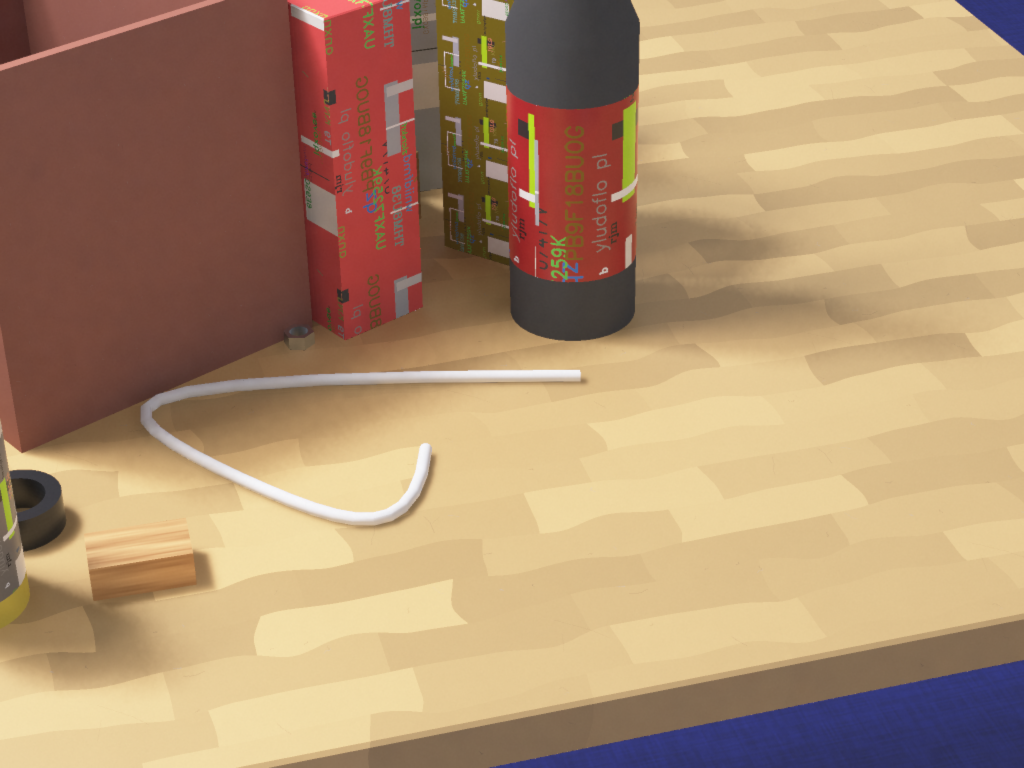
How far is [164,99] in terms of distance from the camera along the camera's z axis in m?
1.124

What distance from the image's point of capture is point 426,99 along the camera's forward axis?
4.534ft

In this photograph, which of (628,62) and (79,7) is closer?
(628,62)

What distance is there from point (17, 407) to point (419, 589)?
0.258 meters

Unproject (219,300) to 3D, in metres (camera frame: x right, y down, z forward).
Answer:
(-0.168, -0.048, 1.205)

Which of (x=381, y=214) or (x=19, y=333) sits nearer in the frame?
(x=19, y=333)

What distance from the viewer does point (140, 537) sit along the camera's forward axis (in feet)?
3.445

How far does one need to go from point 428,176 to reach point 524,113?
9.45 inches

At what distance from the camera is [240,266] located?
1.206m

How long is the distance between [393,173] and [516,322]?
12.0cm

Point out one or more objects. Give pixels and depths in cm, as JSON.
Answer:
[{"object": "nut", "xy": [299, 337], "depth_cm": 123.7}]

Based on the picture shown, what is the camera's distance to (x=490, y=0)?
1237 mm

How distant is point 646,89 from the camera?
1.554m

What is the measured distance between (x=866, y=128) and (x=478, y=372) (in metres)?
0.432

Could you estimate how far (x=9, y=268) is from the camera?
3.605ft

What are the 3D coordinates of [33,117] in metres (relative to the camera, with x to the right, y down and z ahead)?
(-0.245, -0.136, 1.072)

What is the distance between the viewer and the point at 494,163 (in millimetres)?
1293

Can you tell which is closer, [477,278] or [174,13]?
[174,13]
